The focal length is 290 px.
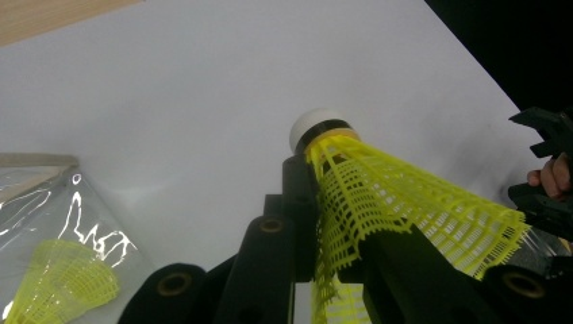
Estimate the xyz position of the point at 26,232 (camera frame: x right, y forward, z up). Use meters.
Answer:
(-0.215, 0.240, -0.058)

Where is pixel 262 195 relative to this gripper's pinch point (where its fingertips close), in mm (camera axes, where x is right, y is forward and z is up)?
(-35, 197, -27)

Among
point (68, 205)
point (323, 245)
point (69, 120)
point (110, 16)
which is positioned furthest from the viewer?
point (110, 16)

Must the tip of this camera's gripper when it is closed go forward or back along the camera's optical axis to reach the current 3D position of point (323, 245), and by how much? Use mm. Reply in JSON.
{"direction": "back", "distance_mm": 29}

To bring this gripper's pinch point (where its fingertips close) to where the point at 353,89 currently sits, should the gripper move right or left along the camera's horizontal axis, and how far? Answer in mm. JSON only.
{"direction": "right", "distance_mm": 79}

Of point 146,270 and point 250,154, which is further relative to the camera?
point 250,154

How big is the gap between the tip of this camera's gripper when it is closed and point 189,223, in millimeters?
203

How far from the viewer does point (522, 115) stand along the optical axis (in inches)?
12.33

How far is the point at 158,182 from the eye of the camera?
28.3cm

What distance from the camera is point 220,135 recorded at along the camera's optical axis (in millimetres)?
316

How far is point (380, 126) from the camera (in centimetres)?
38.7

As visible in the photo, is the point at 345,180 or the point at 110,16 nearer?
the point at 345,180

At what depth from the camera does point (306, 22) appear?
0.400 metres

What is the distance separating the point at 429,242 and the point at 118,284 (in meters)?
0.265

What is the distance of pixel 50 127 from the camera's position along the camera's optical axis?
26.9 centimetres

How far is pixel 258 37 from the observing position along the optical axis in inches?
14.55

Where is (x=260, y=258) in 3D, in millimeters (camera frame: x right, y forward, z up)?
(-6, 62, -20)

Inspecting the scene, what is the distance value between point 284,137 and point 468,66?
0.349m

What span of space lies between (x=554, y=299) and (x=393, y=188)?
0.039m

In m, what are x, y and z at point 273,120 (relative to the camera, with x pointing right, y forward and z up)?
(-0.015, 0.342, 0.048)

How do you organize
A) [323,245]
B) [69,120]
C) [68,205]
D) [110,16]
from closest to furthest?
[323,245], [68,205], [69,120], [110,16]

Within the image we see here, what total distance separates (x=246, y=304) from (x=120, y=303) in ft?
0.828

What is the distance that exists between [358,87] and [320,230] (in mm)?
342

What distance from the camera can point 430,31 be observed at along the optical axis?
472mm

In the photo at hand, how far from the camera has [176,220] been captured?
278mm

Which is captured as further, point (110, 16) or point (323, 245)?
point (110, 16)

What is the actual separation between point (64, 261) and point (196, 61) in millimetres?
232
